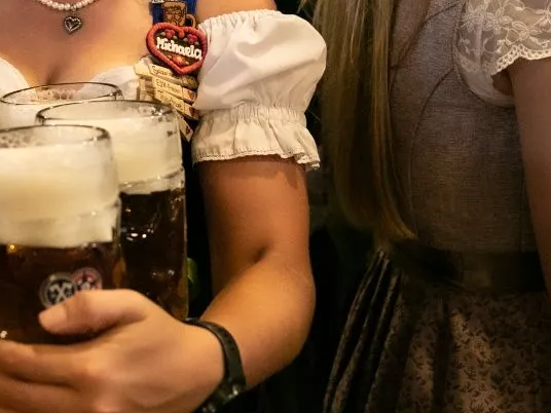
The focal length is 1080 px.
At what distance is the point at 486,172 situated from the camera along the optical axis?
54.1 inches

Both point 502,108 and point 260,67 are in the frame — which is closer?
point 260,67

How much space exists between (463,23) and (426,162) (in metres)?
0.18

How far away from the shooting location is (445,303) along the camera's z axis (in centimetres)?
144

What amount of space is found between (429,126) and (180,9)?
39 centimetres

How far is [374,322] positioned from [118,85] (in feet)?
2.02

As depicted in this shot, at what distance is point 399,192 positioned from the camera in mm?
1439

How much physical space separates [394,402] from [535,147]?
1.33 ft

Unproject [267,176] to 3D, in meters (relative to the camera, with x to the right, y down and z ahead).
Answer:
(-0.01, -0.03, 1.10)

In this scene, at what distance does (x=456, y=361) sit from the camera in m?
1.40

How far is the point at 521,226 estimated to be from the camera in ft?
4.58

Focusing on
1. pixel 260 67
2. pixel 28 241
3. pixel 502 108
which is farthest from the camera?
pixel 502 108

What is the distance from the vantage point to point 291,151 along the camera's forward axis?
1.10m

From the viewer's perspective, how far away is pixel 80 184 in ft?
2.26

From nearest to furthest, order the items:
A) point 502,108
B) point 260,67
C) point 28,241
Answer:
1. point 28,241
2. point 260,67
3. point 502,108

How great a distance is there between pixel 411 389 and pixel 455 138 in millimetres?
324

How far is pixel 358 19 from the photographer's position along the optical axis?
1444 mm

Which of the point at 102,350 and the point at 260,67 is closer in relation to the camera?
the point at 102,350

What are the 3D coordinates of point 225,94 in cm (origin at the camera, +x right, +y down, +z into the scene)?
(-5, -11, 109)

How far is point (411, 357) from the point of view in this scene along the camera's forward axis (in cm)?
145

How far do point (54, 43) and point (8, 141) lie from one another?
1.66ft

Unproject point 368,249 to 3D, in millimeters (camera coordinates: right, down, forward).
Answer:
(160, 73, 2007)

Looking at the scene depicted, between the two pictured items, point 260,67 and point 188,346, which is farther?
point 260,67
